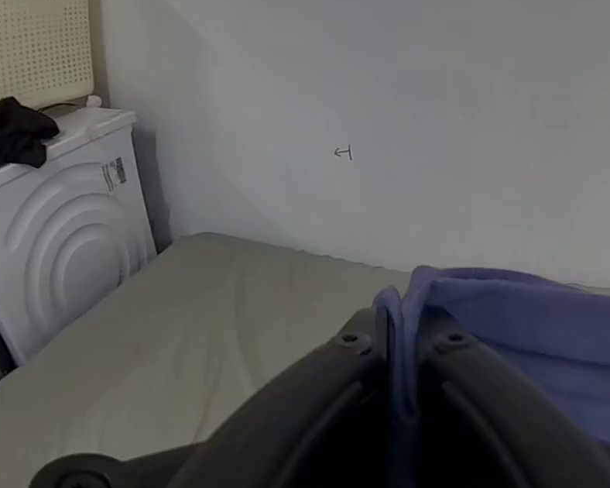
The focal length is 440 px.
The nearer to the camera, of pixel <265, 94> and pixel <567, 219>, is pixel <567, 219>.
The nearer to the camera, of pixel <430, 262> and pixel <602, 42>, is pixel <602, 42>.
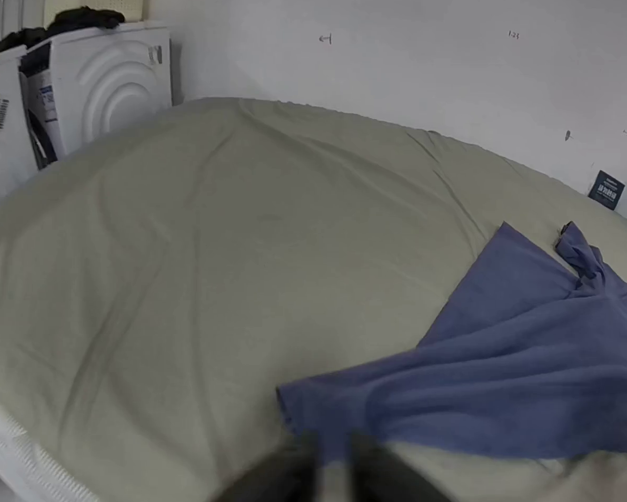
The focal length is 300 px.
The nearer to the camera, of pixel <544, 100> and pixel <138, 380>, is pixel <138, 380>.
